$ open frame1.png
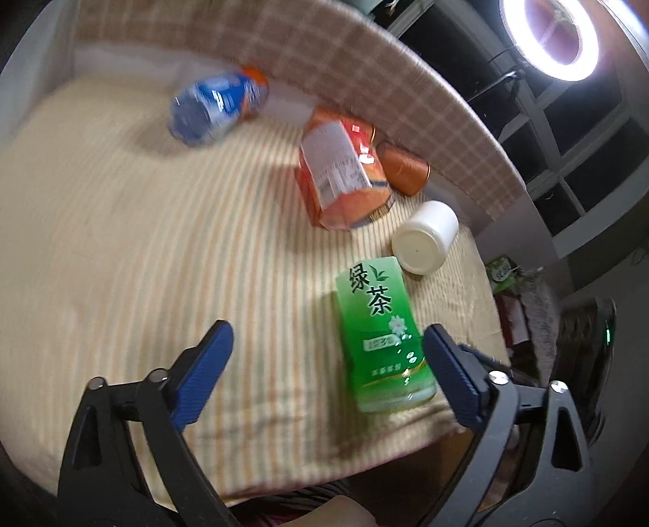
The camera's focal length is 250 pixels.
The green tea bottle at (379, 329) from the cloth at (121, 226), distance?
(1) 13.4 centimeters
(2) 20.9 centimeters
2
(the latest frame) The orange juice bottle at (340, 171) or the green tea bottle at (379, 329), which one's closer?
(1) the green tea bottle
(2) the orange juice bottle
1
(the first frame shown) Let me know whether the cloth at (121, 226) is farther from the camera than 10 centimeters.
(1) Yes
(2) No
1
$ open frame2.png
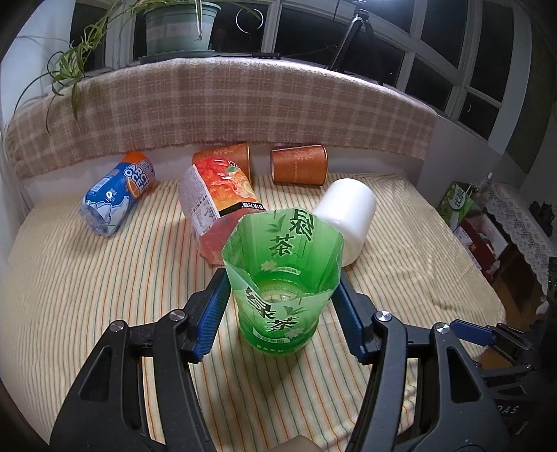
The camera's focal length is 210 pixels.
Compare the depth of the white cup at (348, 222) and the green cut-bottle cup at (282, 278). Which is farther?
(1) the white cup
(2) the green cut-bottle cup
1
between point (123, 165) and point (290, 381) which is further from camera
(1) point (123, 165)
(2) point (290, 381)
1
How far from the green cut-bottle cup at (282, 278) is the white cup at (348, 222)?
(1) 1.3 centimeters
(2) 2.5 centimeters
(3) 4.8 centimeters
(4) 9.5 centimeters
4
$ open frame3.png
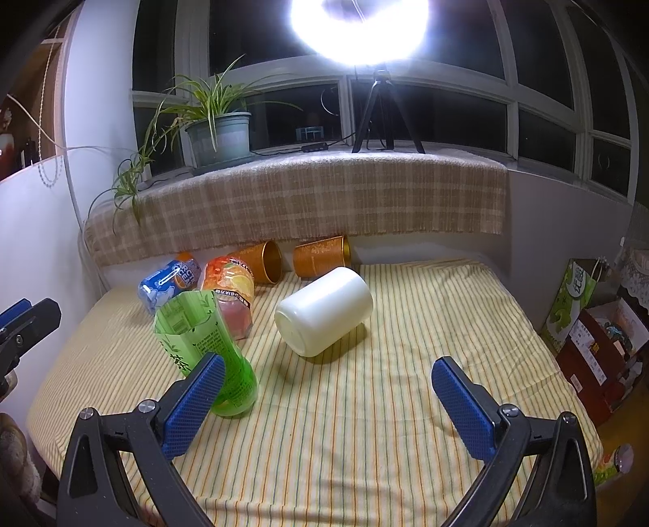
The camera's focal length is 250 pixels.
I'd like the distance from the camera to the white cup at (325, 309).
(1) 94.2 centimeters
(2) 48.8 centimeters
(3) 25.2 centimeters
3
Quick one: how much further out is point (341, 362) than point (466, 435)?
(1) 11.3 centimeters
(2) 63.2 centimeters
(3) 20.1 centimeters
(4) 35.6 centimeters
3
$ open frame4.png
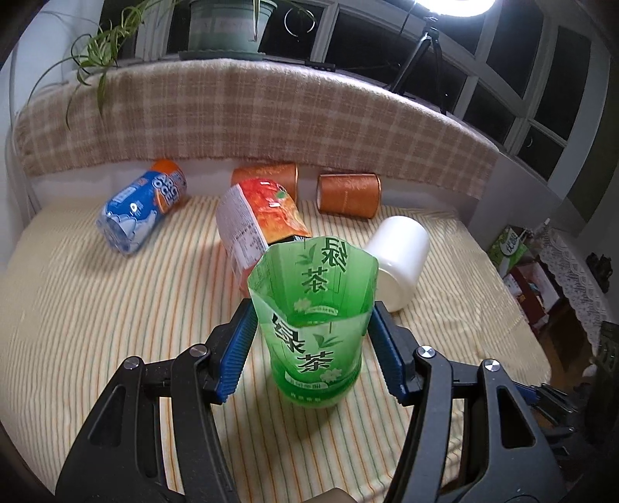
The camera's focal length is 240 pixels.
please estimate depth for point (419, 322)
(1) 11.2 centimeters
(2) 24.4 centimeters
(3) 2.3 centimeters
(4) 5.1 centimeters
2
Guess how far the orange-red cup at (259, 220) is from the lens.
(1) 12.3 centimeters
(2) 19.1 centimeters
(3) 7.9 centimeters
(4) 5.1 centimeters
2
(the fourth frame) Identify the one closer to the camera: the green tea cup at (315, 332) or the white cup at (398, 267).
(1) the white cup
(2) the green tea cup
2
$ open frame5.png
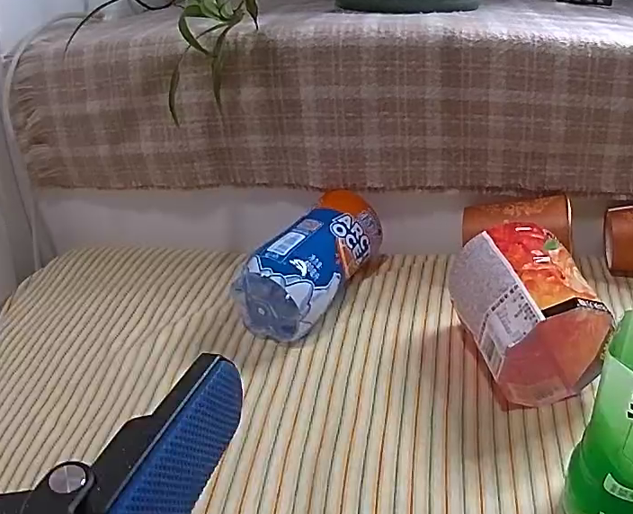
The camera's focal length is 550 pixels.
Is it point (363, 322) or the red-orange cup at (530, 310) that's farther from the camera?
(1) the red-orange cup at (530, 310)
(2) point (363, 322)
2
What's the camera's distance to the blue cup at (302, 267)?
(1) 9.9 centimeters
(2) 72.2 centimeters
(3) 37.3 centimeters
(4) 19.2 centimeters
3
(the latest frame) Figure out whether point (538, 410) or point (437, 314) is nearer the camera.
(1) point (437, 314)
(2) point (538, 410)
2
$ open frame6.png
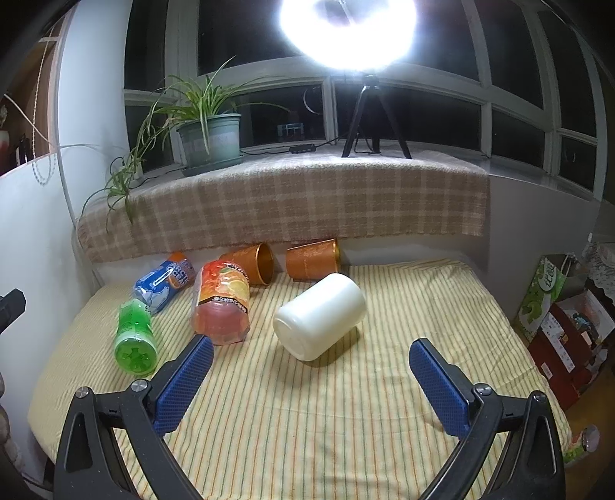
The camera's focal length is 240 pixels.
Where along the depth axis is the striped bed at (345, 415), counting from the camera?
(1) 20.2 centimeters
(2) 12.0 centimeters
1
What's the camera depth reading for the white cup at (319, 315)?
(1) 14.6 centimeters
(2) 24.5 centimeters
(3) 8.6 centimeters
2
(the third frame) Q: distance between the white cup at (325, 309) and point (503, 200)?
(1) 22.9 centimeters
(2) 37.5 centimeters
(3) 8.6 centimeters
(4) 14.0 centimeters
2
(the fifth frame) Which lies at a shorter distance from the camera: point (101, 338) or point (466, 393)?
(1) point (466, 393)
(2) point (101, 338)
1
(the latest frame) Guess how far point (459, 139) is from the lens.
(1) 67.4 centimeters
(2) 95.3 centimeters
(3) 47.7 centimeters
2
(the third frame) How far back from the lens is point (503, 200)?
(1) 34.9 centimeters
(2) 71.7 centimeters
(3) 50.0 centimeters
1
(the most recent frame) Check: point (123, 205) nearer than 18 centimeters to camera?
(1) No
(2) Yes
1
